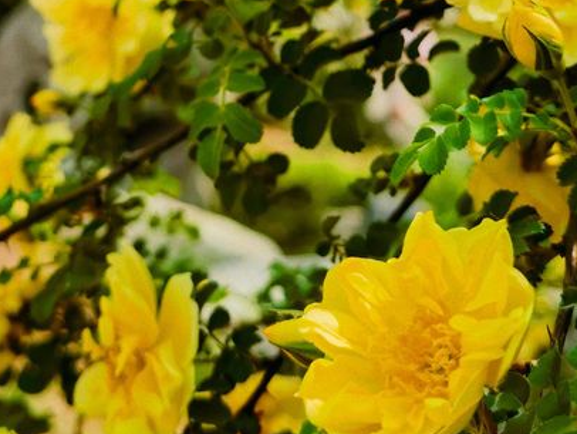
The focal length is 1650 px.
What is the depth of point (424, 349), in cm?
29.0
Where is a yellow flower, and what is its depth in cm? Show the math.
Position in the image: (414, 337)
Endpoints: (311, 420), (510, 252)
Size in pixels = √((510 - 311)² + (420 - 252)²) = 260 px
Actual size ≈ 4.6 cm
Distance from the camera = focal length · actual size / size in pixels = 1650 · 4.6 / 260 = 29.2 cm
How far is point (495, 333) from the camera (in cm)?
27.5
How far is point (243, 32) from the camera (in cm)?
39.5
